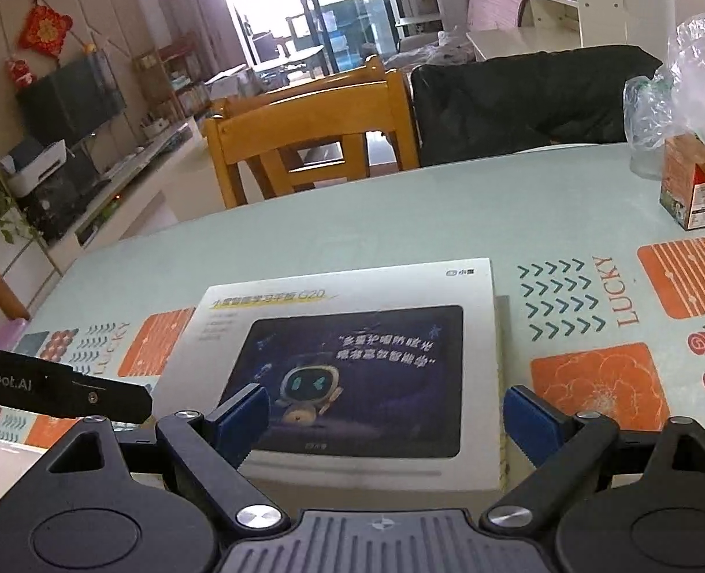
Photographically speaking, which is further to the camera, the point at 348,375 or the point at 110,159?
the point at 110,159

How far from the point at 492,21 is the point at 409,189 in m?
2.02

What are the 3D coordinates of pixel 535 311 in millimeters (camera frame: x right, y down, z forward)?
(155, 21, 342)

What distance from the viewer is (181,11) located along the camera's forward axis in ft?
10.94

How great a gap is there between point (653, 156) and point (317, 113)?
55.1 cm

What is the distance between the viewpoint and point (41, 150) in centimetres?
208.2

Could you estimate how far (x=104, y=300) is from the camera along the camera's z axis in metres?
0.59

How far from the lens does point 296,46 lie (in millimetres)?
3921

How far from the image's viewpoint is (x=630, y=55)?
0.52 metres

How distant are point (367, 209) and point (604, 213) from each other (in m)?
0.29

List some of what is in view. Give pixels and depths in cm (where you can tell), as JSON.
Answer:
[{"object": "wooden chair", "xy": [310, 141]}, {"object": "small carton", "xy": [693, 188], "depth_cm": 31.1}, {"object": "tablet box", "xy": [356, 367], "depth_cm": 26.5}]

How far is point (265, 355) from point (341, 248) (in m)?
0.23

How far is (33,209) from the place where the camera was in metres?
2.06

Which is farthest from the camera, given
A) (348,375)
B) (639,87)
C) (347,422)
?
(639,87)

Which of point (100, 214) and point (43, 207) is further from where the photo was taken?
point (100, 214)

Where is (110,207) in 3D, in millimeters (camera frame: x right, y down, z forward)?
(-1699, -544, 2616)

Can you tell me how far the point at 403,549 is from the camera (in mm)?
49

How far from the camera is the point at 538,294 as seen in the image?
0.35 m
